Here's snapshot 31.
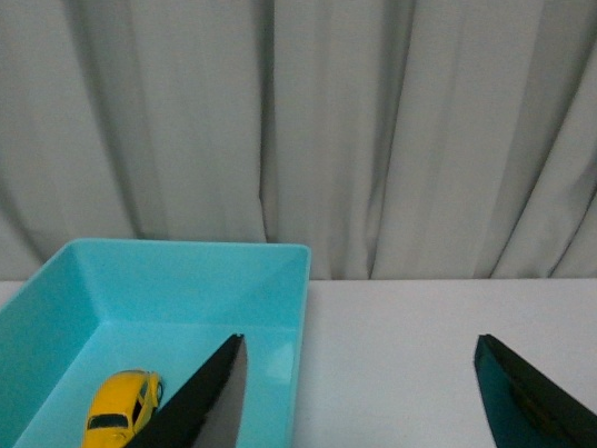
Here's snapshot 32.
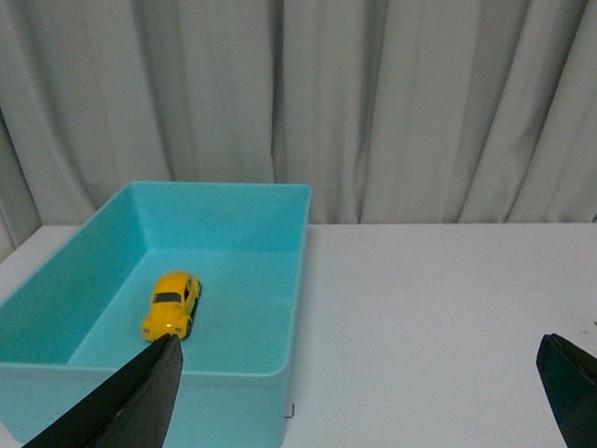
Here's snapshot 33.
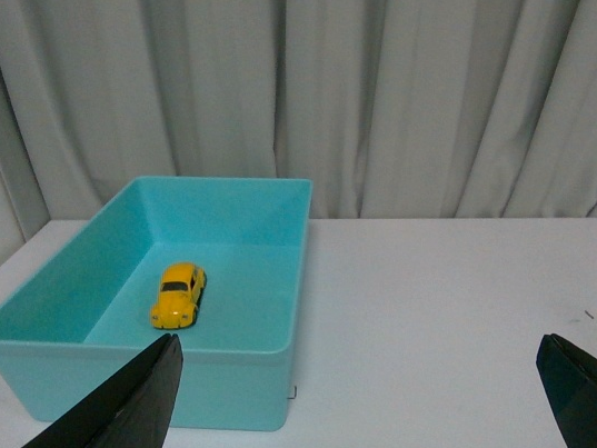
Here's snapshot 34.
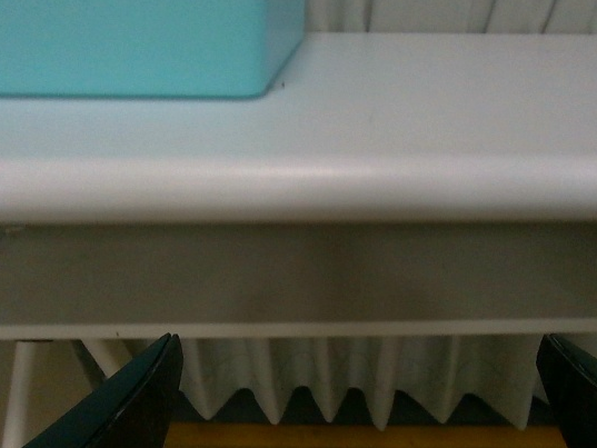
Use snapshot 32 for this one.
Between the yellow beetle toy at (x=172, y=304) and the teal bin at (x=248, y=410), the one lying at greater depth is the yellow beetle toy.
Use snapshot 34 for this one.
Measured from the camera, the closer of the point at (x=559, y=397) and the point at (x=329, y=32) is the point at (x=559, y=397).
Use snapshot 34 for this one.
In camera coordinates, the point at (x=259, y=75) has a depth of 24.5 centimeters.
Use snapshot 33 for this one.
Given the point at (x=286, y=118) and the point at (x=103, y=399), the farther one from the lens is the point at (x=286, y=118).
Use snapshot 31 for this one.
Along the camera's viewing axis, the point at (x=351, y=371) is 41.9 centimeters out.
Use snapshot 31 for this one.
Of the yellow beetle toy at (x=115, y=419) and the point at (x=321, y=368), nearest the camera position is the yellow beetle toy at (x=115, y=419).
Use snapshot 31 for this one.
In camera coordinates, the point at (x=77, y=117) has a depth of 41.1 centimeters.
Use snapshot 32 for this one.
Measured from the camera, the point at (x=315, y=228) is 69.0 centimeters away.
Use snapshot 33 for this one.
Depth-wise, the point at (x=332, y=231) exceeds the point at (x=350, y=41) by 13.7 centimeters.
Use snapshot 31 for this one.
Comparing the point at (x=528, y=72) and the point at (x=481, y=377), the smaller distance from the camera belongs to the point at (x=481, y=377).
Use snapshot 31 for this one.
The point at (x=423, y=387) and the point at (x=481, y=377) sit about 33.7 centimeters from each other.
